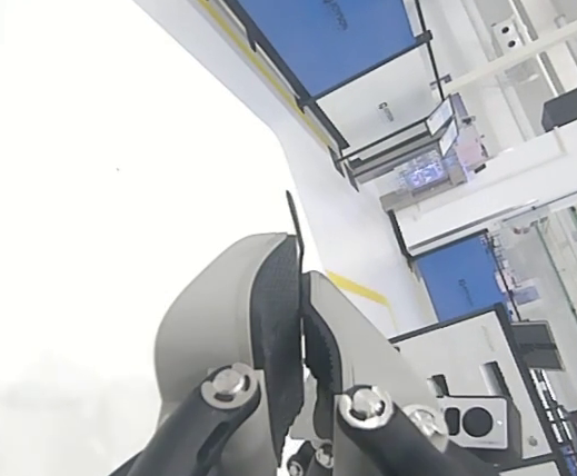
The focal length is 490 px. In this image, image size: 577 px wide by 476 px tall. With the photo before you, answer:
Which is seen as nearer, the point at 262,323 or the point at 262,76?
the point at 262,323

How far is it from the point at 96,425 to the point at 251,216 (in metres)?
0.328

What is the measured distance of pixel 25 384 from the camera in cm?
23.9

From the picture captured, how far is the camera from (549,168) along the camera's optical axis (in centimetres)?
339.5

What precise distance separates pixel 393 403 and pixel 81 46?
381mm

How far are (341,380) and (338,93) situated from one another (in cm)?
292.9

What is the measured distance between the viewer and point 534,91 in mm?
4367

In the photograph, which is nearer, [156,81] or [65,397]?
[65,397]

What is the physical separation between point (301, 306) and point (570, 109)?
13.660ft

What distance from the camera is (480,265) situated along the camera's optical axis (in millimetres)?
4017

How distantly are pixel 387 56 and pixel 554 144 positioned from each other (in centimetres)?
151.7

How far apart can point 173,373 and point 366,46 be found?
8.828ft

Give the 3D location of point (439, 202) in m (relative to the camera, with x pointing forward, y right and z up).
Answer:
(3.847, 1.186, 0.262)

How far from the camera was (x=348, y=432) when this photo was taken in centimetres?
8.5

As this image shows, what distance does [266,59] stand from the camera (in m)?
2.523

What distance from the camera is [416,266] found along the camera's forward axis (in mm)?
4188

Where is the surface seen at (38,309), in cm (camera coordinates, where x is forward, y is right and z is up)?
(26.1, -13.2, -3.9)

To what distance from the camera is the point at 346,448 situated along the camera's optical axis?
86mm

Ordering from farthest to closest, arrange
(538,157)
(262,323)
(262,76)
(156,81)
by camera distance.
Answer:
(538,157) > (262,76) > (156,81) > (262,323)

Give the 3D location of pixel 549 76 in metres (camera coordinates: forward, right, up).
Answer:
(4.331, 2.281, 1.400)

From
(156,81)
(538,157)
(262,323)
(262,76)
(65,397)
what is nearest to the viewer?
(262,323)

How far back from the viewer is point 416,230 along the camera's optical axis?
3.938m
